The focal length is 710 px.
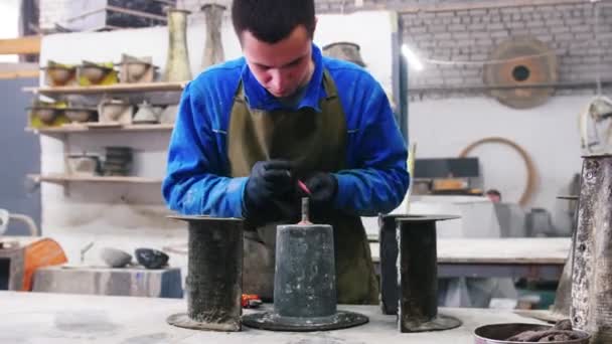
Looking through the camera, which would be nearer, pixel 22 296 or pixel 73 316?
pixel 73 316

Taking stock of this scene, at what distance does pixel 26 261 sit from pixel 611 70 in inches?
295

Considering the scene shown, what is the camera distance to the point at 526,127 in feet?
29.7

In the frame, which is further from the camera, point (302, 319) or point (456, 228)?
point (456, 228)

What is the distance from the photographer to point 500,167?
910 centimetres

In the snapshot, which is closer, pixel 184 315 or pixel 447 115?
pixel 184 315

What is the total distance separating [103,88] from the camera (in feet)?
16.6

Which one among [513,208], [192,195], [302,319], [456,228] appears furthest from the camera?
[513,208]

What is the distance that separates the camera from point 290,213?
170cm

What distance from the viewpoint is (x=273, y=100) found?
168 cm

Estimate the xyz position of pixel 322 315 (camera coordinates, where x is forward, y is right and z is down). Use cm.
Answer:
(141, 3, 28)

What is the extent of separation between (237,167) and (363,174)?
32 cm

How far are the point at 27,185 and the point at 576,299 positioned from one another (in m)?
5.32

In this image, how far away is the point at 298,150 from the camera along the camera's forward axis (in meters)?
1.72

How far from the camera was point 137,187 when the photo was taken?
539cm

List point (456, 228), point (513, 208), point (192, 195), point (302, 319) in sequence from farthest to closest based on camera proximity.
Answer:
point (513, 208)
point (456, 228)
point (192, 195)
point (302, 319)

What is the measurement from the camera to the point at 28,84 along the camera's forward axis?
679cm

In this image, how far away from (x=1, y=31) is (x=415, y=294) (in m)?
7.95

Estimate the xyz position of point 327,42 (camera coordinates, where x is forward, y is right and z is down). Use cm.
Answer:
(493, 15, -90)

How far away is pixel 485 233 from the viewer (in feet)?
16.7

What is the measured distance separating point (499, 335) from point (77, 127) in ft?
14.7

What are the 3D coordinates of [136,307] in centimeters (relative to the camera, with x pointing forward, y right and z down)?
(164, -39, 31)

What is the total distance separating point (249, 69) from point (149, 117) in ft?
11.2
